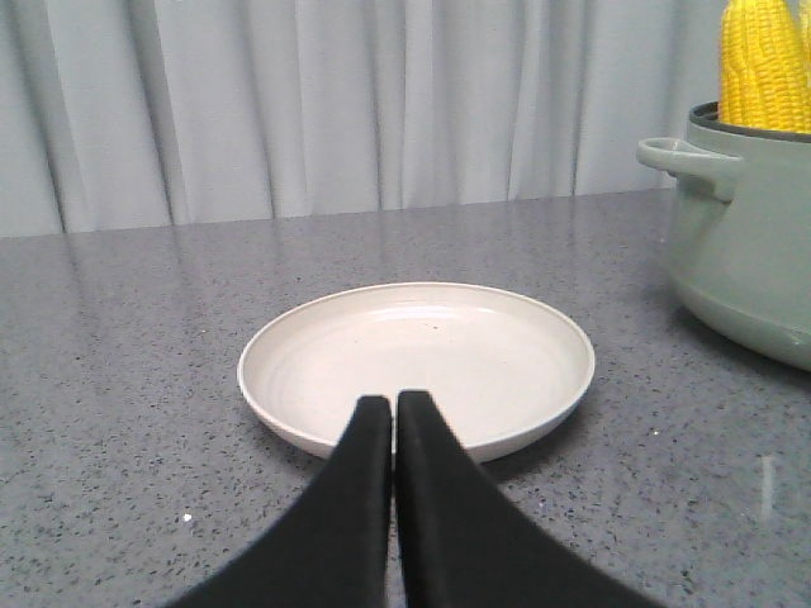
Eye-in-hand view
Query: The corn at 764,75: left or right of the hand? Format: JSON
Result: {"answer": "right"}
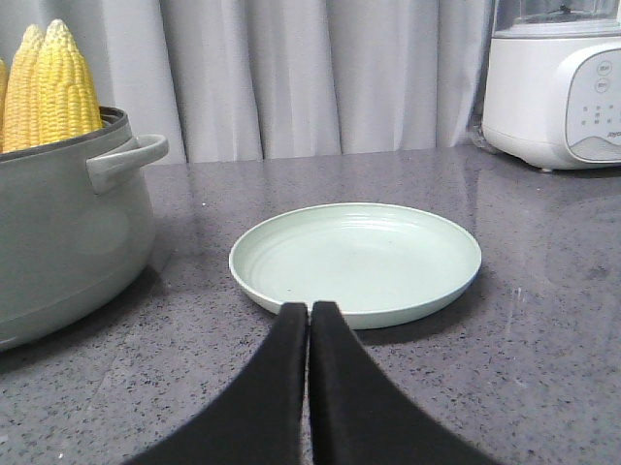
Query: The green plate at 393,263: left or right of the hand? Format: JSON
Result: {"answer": "right"}
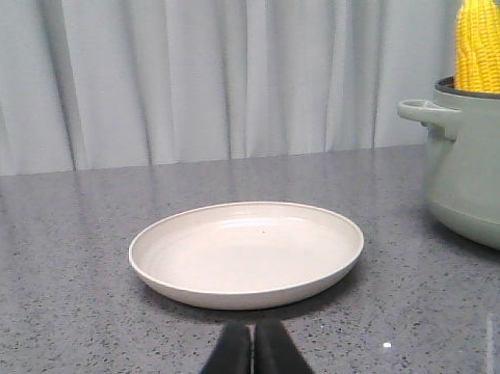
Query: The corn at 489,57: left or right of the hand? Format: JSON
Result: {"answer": "right"}
